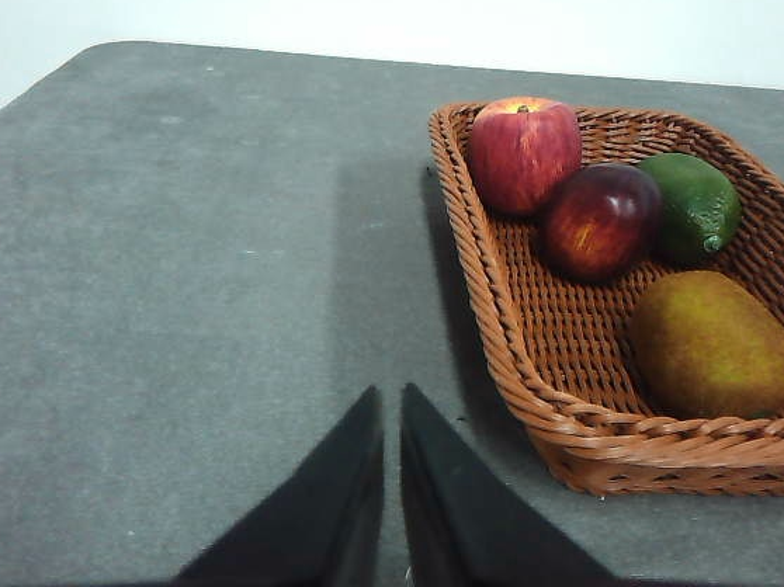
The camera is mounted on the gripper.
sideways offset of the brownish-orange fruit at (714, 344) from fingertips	right 127mm
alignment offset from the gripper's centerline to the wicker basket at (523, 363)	right 43mm; down 39mm
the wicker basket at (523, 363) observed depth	214mm
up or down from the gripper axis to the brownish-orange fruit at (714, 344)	down
